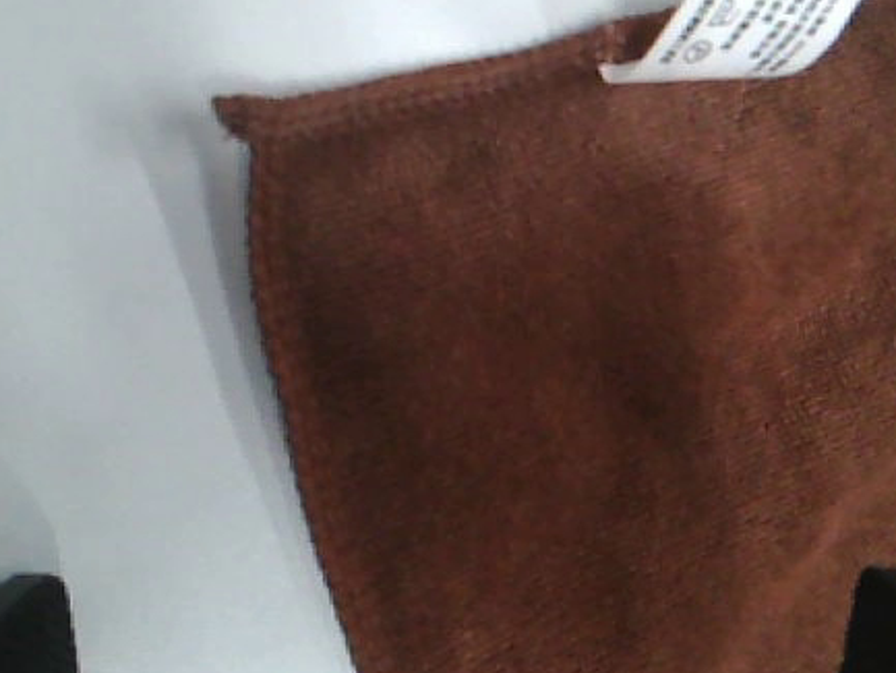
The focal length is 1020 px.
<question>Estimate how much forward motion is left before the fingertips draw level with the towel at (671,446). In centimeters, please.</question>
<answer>3.8</answer>
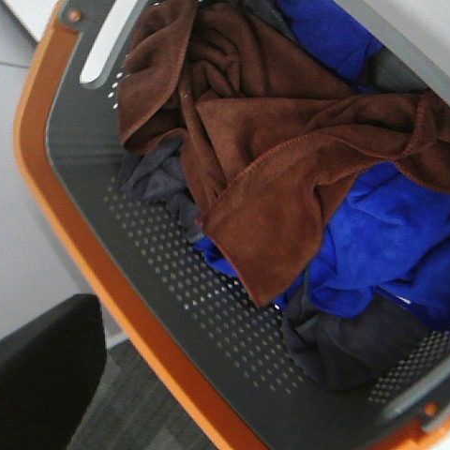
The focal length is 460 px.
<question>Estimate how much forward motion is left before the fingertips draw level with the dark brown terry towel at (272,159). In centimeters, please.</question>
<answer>20.6</answer>
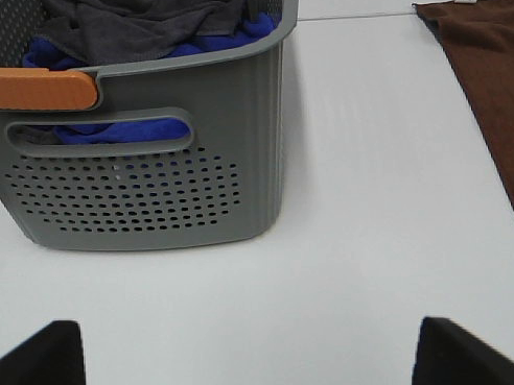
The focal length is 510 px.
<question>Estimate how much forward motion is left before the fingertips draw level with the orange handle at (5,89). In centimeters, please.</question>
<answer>21.1</answer>
